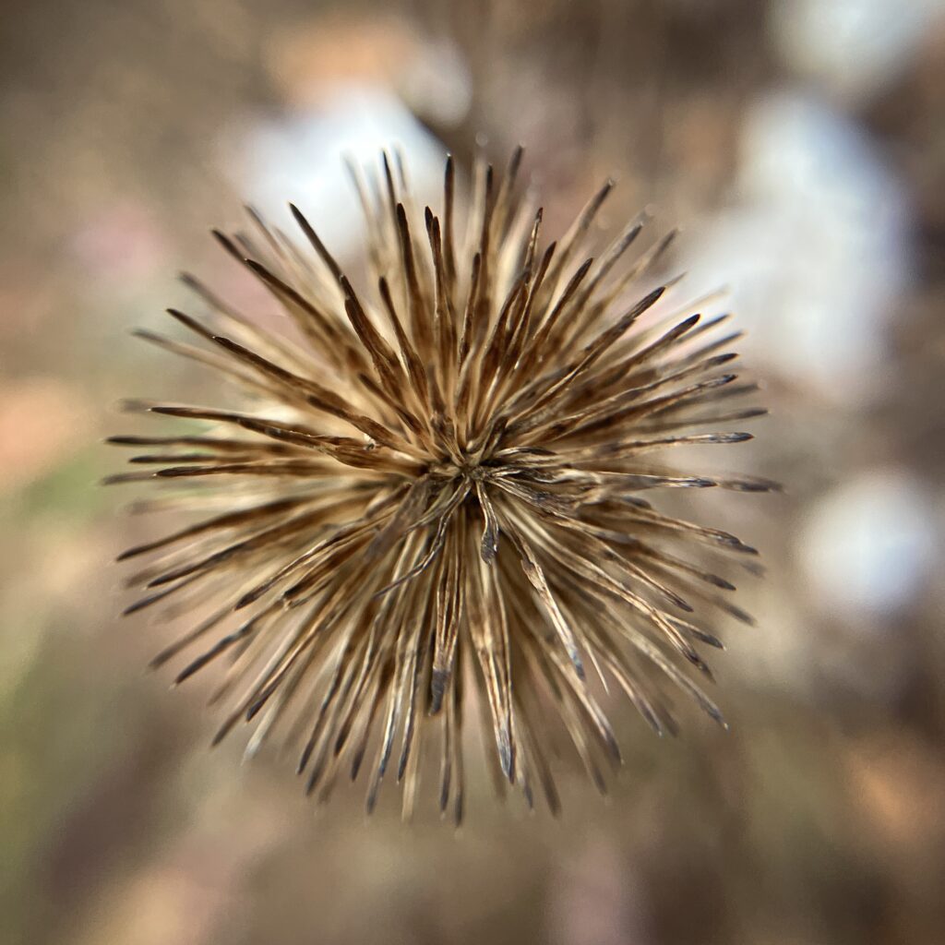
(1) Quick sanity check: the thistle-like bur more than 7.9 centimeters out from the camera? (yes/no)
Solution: no
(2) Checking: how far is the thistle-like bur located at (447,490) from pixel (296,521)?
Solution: 0.7 centimeters
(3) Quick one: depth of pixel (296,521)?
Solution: 4.4 centimeters
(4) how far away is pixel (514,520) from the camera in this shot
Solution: 4.2 centimeters
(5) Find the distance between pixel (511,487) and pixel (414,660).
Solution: 0.9 centimeters
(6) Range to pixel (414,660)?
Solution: 4.1 centimeters
